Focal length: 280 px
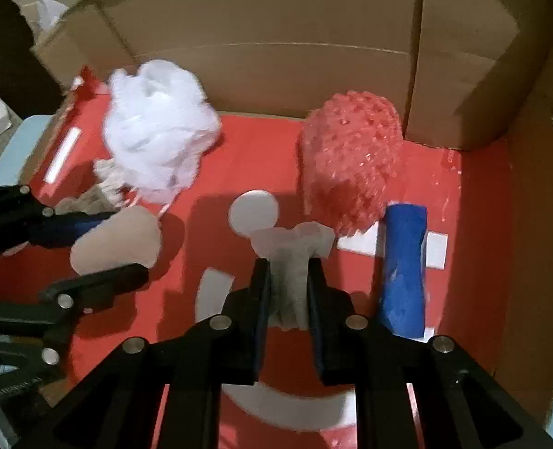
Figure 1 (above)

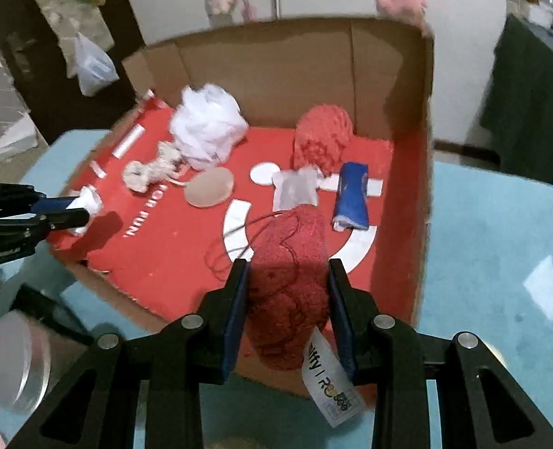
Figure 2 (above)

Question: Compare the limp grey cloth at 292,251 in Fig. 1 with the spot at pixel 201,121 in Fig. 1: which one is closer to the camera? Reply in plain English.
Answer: Looking at the limp grey cloth at 292,251 in Fig. 1 and the spot at pixel 201,121 in Fig. 1, the camera sits closer to the limp grey cloth at 292,251 in Fig. 1.

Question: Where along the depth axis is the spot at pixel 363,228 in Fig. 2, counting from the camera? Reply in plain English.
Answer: The depth of the spot at pixel 363,228 in Fig. 2 is 22.5cm.

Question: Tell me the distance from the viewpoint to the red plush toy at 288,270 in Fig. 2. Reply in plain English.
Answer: Along the camera's viewing axis, the red plush toy at 288,270 in Fig. 2 is 10.9cm out.

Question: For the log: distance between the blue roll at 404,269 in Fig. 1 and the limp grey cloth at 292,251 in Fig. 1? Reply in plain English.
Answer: The vector from the blue roll at 404,269 in Fig. 1 to the limp grey cloth at 292,251 in Fig. 1 has a length of 6.4cm.

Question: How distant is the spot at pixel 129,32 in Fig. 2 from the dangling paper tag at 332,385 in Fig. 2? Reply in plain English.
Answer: In the real scene, the dangling paper tag at 332,385 in Fig. 2 and the spot at pixel 129,32 in Fig. 2 are separated by 176.4cm, point to point.

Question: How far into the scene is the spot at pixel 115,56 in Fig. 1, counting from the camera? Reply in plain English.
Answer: As far as I can tell, the spot at pixel 115,56 in Fig. 1 is 17.2cm from the camera.

